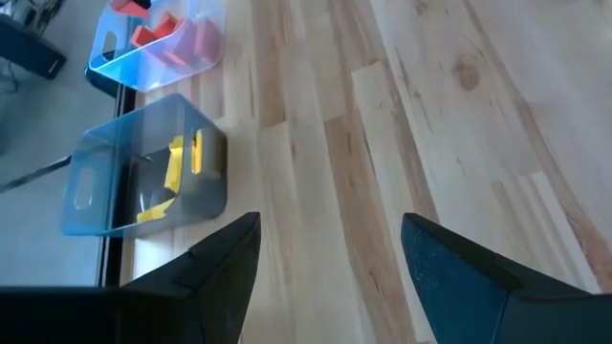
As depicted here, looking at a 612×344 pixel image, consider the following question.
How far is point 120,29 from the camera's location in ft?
1.653

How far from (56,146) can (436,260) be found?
3035 mm

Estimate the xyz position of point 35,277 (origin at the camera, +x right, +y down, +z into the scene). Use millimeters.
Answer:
(-1745, 659, 1964)

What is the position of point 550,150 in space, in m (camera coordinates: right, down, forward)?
(0.195, -0.020, 0.247)

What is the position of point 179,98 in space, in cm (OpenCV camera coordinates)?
(-14.6, -8.6, 34.9)

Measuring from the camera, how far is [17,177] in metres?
2.490

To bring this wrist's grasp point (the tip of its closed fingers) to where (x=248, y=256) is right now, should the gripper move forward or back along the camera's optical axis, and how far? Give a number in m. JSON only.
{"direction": "back", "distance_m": 0.023}

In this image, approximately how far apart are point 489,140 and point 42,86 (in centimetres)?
371.0

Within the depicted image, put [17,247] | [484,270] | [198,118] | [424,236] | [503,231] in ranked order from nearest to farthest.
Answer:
[484,270] < [424,236] < [503,231] < [198,118] < [17,247]

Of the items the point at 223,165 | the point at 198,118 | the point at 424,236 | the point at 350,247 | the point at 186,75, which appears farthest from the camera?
the point at 186,75

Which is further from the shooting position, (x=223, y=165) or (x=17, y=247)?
(x=17, y=247)

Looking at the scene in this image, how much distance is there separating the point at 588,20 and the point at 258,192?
34.7cm

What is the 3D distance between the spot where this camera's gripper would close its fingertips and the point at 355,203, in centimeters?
19.6

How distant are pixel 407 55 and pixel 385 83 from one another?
37 mm

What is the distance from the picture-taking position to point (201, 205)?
33.6 cm

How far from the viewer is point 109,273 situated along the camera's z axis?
1.319 feet

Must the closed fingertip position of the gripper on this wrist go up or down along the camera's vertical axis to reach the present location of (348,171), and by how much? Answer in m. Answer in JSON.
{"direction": "up", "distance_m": 0.022}

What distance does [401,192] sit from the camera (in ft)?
0.941

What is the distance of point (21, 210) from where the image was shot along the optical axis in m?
2.293

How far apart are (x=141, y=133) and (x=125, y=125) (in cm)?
2.2

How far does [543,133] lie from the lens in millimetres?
252

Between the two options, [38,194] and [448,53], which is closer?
[448,53]

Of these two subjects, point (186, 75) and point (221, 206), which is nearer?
point (221, 206)

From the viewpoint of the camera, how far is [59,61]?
109.74 inches

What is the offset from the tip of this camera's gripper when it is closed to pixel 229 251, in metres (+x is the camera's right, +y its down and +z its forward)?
(-0.029, -0.001, -0.036)

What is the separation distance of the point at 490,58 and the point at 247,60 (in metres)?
0.298

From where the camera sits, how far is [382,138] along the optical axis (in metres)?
0.311
